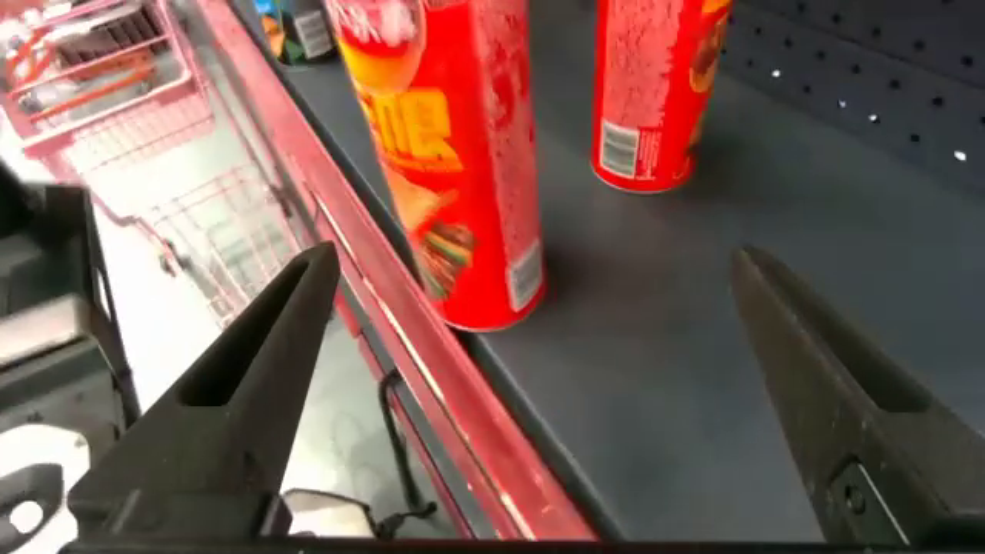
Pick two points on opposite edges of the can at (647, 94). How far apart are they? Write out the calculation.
Physical size ≈ 6.0 cm
Opposite edges: (594, 92), (706, 97)
Size in pixels = √((706 - 594)² + (97 - 92)²) = 112 px
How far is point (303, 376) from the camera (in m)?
0.103
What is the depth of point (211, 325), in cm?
144.5
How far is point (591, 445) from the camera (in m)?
0.215
